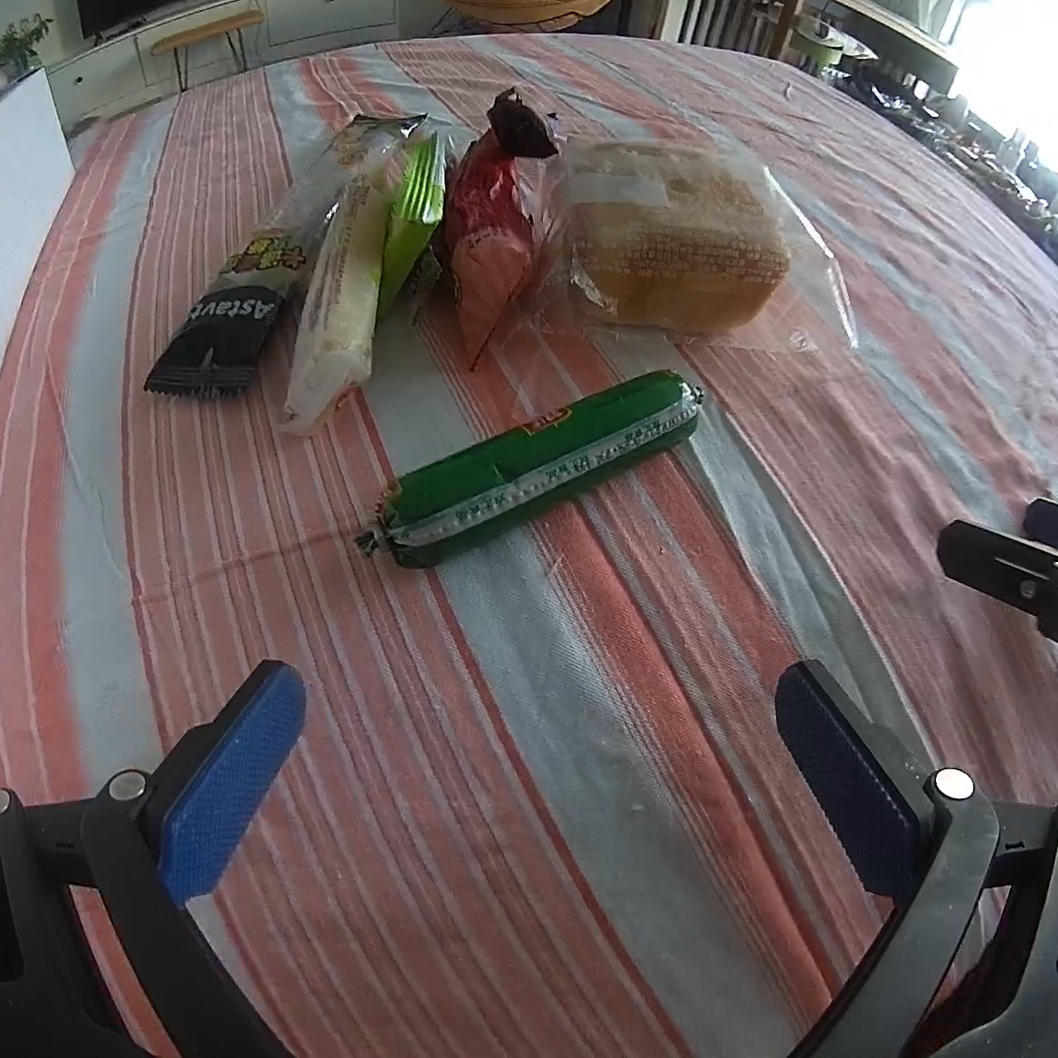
Question: Please compute the straight-line distance between the pale long bar seen at (340, 303) and the red pack seen at (487, 251).
Answer: About 1.8in, straight-line.

Question: Judging by the image, how wide do you think the green sausage-shaped snack seen at (539, 466) is?
Answer: The green sausage-shaped snack seen at (539, 466): about 0.8in.

Question: Where along the depth axis is the black Astave pack seen at (224, 319), counting from the camera?
Answer: Around 6.4in.

Question: Estimate how far the black Astave pack seen at (224, 319) lies from the bright green pack seen at (410, 222) in the physical scene.
Answer: About 3.0in apart.

Question: Quick one: the green sausage-shaped snack seen at (539, 466) or the red pack seen at (487, 251), which is farther out from the camera?
Answer: My answer is the red pack.

Question: Estimate how far from the lens the bagged bread loaf seen at (675, 249) is.
Answer: 6.2in, roughly.

